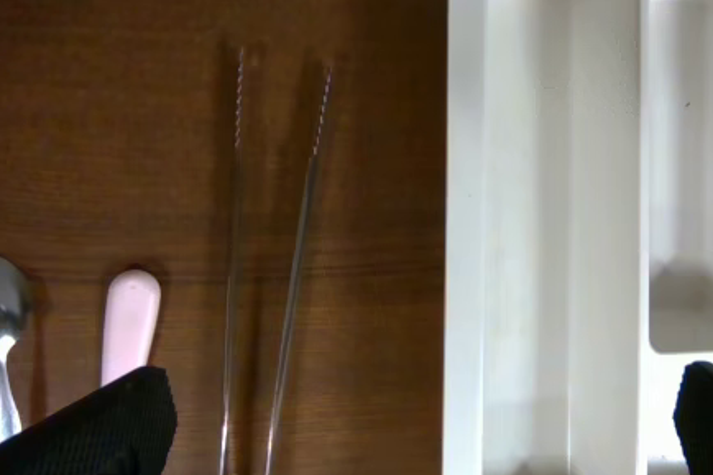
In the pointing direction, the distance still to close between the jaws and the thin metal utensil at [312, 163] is 6.8 inches.
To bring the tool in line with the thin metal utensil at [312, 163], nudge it left.
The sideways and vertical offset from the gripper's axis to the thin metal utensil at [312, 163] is 2.2 inches left and 0.9 inches down.
